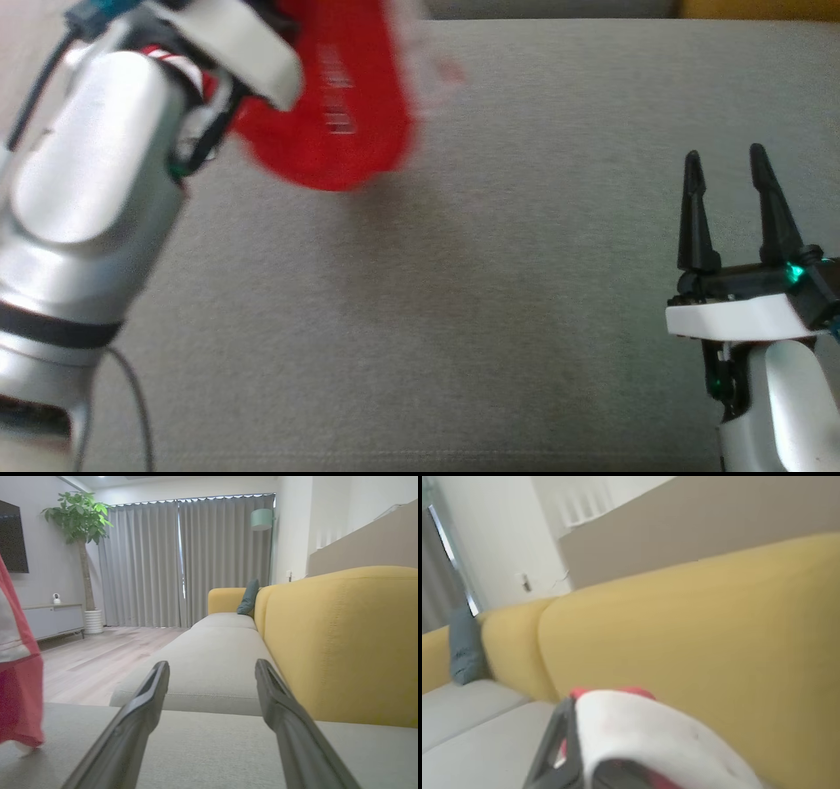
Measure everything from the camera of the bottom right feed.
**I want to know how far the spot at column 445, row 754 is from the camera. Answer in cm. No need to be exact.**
Somewhere near 126 cm.

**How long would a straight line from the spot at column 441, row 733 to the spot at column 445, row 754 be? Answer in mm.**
I'd say 290 mm.

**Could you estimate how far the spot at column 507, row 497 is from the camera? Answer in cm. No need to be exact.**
Looks like 211 cm.

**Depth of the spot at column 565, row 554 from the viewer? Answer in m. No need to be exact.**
It's roughly 1.88 m from the lens.

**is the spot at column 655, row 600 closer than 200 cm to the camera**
Yep

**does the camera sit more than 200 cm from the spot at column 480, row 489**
Yep

